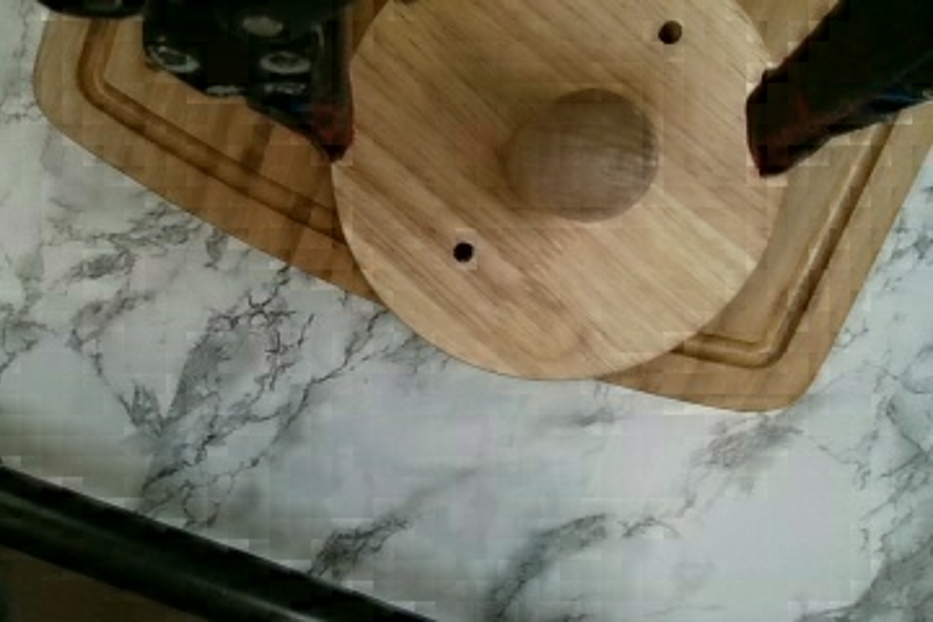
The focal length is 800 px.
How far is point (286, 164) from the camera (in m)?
0.282
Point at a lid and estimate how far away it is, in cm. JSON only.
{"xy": [558, 182], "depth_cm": 18.8}
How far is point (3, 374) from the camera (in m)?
0.321
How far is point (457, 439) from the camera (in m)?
0.313
